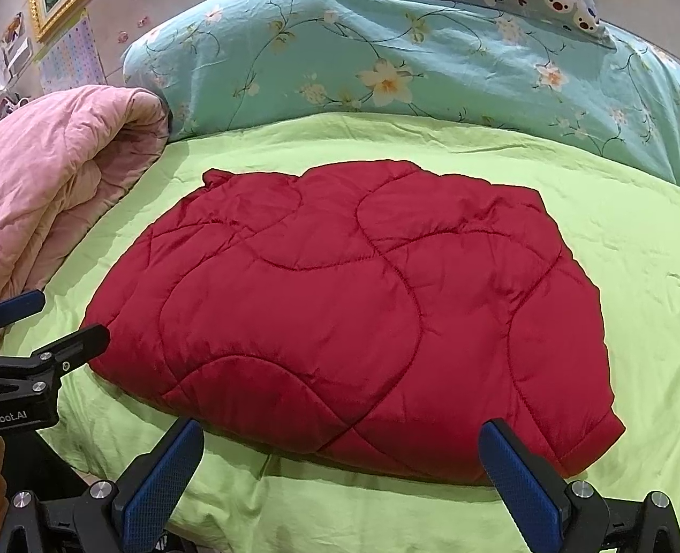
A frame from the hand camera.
i need the depth for the point at (373, 312)
Use centimeters.
Answer: 20.9 cm
Between the point at (197, 232) and the point at (594, 407), which is at greater depth?
Answer: The point at (197, 232)
In terms of distance to the camera, which is greater: the point at (228, 183) or the point at (377, 349)?
Answer: The point at (228, 183)
What is the depth value of the point at (391, 509) in centimeters?
Answer: 18.1 cm
is the point at (356, 492) closer than 40 cm to the camera
Answer: Yes
